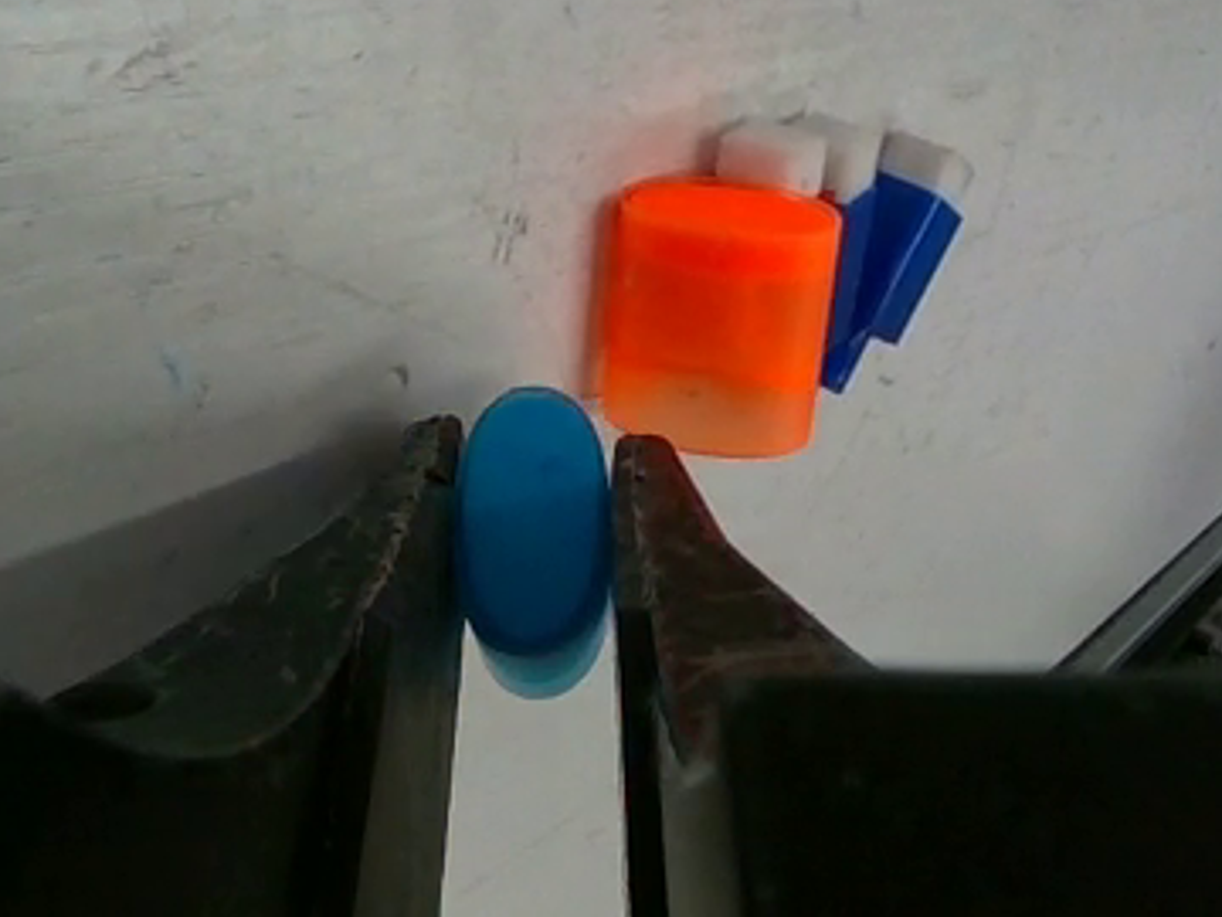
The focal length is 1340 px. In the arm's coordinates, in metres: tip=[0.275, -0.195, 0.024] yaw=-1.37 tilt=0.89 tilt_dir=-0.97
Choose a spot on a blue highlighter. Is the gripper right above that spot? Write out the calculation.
Blue highlighter: at (531, 500)
Where the gripper would land: (473, 419)
Gap right in the picture: about -0.020 m, after correcting for the viewing angle (in raw pixels, the point is right of the landing spot)
Gap up in the picture: about 0.017 m, after correcting for the viewing angle (in raw pixels, the point is below the landing spot)
Picture right, in the arm's axes = (cos(yaw), sin(yaw)) = (cos(-1.37), sin(-1.37)) = (0.199, -0.980)
Picture up, in the arm's axes = (-sin(yaw), cos(yaw)) = (0.980, 0.199)
Move = gap right * picture right + gap up * picture up = -0.020 * (0.199, -0.980) + 0.017 * (0.980, 0.199) = (0.013, 0.023) m
Target = tip + move = (0.275, -0.195) + (0.013, 0.023) = (0.288, -0.172) m
Distance to move = sqrt(0.013^2 + 0.023^2) = 0.026 m
Lined up (within 0.02 m)? 0.026 >= 0.02, so no
